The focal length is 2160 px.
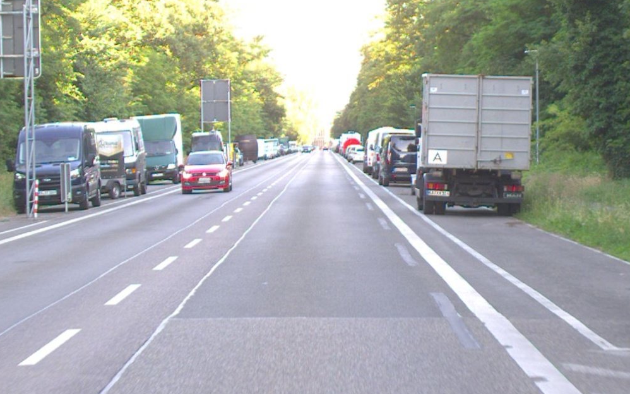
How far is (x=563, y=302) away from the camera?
21.6m

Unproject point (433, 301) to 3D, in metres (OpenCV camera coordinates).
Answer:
(1.17, 1.02, 21.33)

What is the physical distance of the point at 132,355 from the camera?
635 inches

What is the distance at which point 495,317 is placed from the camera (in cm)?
1965

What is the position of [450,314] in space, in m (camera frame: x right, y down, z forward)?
(1.25, 1.08, 19.98)

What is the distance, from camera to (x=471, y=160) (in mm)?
47497

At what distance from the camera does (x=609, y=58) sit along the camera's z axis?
69242 millimetres

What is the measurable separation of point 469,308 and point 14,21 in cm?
3532

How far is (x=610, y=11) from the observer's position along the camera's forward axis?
228ft

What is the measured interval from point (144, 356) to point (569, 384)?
133 inches

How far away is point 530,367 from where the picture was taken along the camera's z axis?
15.4 meters

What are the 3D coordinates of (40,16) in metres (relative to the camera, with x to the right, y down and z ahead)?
(-6.96, -4.53, 54.77)

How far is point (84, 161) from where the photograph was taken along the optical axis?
5682 centimetres

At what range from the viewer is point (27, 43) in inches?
2148

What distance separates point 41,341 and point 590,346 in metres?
4.39

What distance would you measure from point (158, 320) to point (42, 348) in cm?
281
